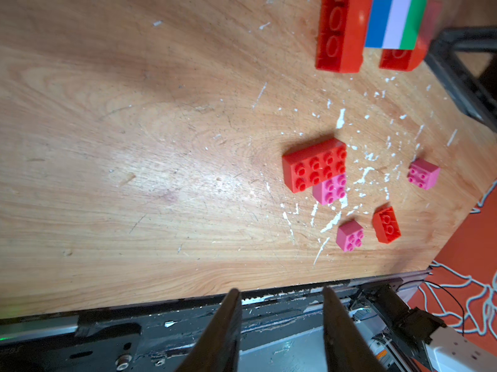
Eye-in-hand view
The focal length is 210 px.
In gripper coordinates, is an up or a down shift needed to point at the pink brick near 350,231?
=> Down.
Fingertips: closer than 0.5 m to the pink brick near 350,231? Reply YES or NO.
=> YES.
